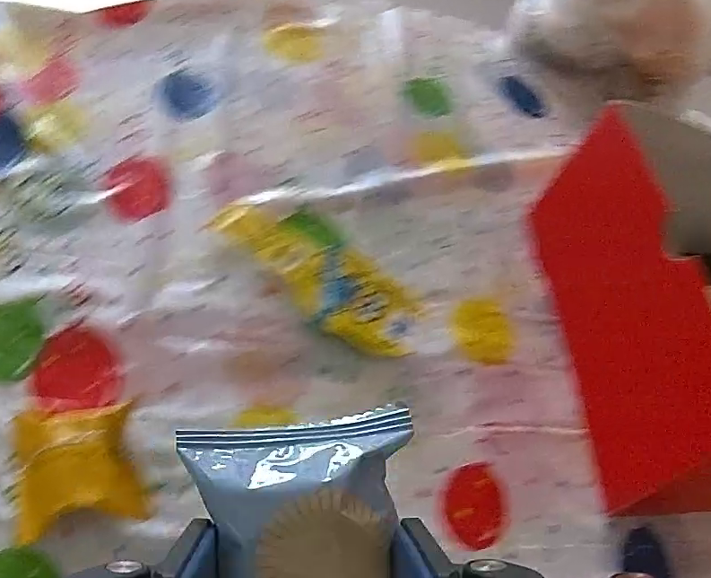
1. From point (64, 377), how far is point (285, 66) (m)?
0.28 m
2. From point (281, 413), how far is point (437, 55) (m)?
0.36 m
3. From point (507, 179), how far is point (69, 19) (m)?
0.33 m
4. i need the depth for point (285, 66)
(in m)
0.46 m
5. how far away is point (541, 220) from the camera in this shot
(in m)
0.42 m
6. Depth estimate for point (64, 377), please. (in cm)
28 cm
